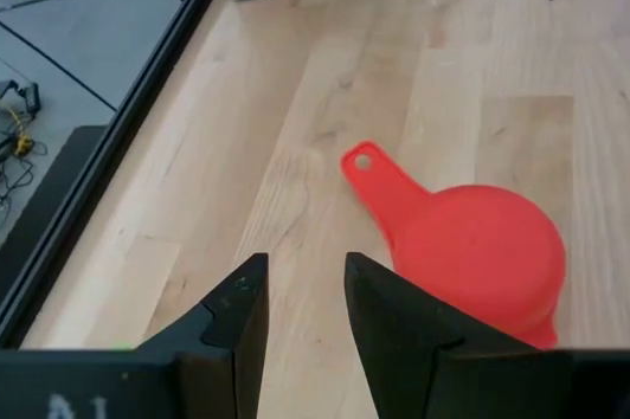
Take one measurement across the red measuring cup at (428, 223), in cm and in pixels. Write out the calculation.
Physical size ≈ 11.7 cm
Endpoints: (354, 189), (560, 286)
Size in pixels = sqrt((560 - 354)^2 + (286 - 189)^2) = 228 px
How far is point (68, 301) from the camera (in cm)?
30.2
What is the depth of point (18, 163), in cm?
211.7
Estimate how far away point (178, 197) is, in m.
0.31
